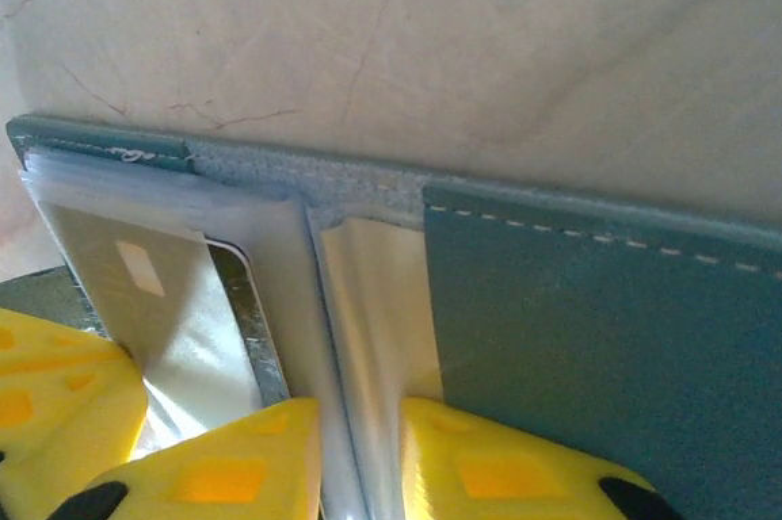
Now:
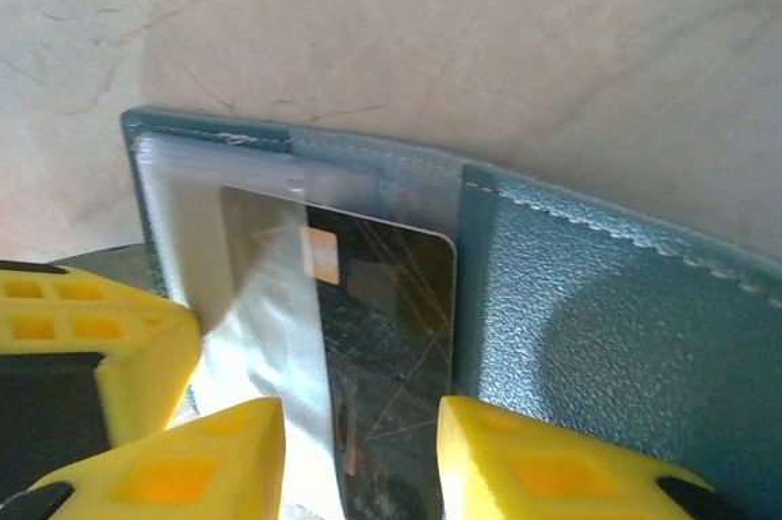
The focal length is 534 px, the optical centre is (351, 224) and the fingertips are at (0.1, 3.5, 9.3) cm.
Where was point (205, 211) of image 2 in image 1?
[109, 243]
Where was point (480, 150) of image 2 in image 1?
[427, 166]
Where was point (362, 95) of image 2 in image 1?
[268, 96]
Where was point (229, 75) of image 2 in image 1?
[112, 73]
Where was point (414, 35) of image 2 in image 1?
[319, 15]
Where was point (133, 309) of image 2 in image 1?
[50, 364]
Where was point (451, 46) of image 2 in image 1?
[370, 28]
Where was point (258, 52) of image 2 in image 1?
[137, 43]
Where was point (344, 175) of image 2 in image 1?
[259, 203]
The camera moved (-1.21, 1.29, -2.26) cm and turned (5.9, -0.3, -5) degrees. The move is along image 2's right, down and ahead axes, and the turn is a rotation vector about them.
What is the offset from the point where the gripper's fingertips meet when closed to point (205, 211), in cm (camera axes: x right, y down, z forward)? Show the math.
Match in image 1: (109, 243)
Lens distortion: small
With the camera's turn undone = (109, 243) rotated by (-5.9, 0.3, 5) degrees = (108, 277)
Disparity in x = 108 - 205 = -97 px
Pixels from centre = 108 - 351 = -243 px
Depth = (focal length × move right - pixels from centre × move ahead) / disparity = (534 × (-1.21) - (-243) × (-2.26)) / (-97) = (-646.14 - 549.18) / (-97) = -1195.32 / (-97) = 12.3 cm
Right of the camera = (x - centre x) × depth / focal length = (205 - 351) × 12.3 / 534 = -3.4 cm
Down from the camera = (y - centre y) × depth / focal length = (211 - 224) × 12.3 / 534 = -0.3 cm
Offset = (right, down, depth) - fingertips = (-3.4, -0.3, 12.3) - (0.1, 3.5, 9.3) = (-3.5, -3.8, 3.0) cm
Would closing now pinch that exact spot? no
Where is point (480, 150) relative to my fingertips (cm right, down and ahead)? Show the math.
Match in image 1: (427, 166)
Lens distortion: small
With the camera's turn undone = (427, 166) rotated by (-5.9, 0.3, 5) degrees = (432, 228)
Disparity in y = 228 - 150 = 78 px
Pixels from centre = 228 - 224 = 4 px
Depth = (focal length × move down - pixels from centre × move ahead) / disparity = (534 × 1.29 - 4 × (-2.26)) / 78 = (688.86 - (-9.04)) / 78 = 697.9 / 78 = 8.9 cm
Right of the camera = (x - centre x) × depth / focal length = (480 - 351) × 8.9 / 534 = 2.2 cm
Down from the camera = (y - centre y) × depth / focal length = (150 - 224) × 8.9 / 534 = -1.2 cm
Offset = (right, down, depth) - fingertips = (2.2, -1.2, 8.9) - (0.1, 3.5, 9.3) = (2.1, -4.7, -0.4) cm
Would closing now pinch that exact spot? no
